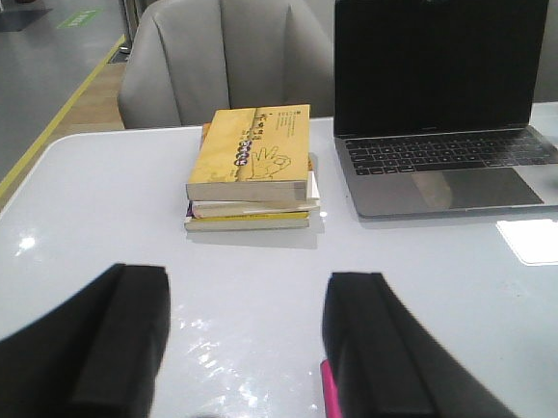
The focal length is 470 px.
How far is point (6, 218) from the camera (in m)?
0.639
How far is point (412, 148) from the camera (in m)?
0.699
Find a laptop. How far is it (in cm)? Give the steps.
Position in the image: (437, 65)
Opposite edges: (335, 106), (532, 96)
Size in pixels = √((532 − 335)² + (106 − 96)²) = 197 px
Physical size ≈ 29.6 cm
Depth = focal length × physical size ÷ size in pixels = 470 × 29.6 ÷ 197 = 70.6 cm
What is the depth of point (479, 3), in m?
0.669
